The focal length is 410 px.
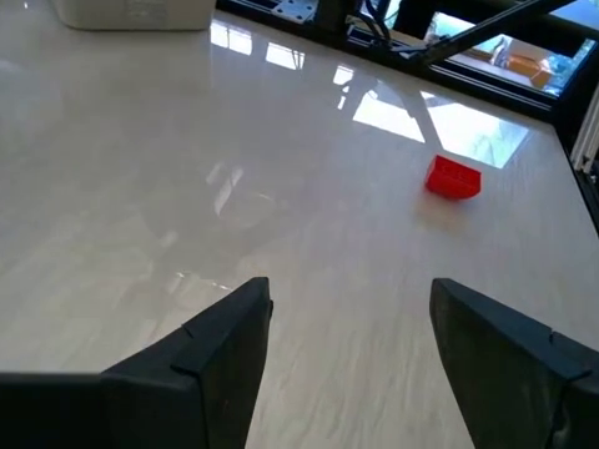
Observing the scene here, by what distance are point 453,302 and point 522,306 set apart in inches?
10.50

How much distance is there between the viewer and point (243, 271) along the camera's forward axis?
0.275m

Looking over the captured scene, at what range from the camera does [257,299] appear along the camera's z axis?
3.59 inches

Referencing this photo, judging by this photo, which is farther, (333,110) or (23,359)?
(333,110)

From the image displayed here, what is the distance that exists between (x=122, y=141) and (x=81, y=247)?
118 millimetres

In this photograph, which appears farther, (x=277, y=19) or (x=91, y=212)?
(x=277, y=19)

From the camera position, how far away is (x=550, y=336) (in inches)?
2.74

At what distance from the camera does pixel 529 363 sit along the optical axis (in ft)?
0.204

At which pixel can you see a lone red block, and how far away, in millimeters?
[453,177], 377 millimeters

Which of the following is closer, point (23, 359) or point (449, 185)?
point (23, 359)

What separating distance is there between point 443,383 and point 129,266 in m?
0.211

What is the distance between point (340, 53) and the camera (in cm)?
57.5

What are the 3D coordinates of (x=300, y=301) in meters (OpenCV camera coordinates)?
(0.001, 0.051, 0.268)

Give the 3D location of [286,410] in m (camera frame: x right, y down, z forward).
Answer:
(-0.007, 0.101, 0.217)

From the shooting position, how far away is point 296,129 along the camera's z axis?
0.413 meters

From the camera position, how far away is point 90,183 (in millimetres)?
299

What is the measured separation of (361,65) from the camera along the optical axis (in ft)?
1.852

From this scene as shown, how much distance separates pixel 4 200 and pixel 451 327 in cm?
29.8
